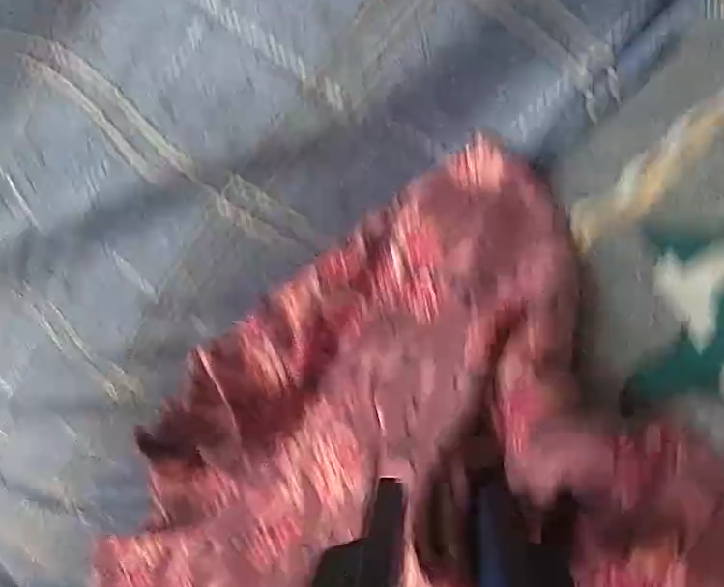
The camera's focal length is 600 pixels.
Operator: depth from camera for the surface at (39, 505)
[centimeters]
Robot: 45.4 cm or so.
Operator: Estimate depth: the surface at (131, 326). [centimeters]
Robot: That's 36.5 cm.
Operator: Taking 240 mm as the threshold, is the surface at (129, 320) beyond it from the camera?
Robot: yes
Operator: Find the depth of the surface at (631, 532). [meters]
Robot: Its depth is about 0.109 m.
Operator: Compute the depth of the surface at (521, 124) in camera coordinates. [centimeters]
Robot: Looks like 26.0 cm.
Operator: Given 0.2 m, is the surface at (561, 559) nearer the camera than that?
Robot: yes
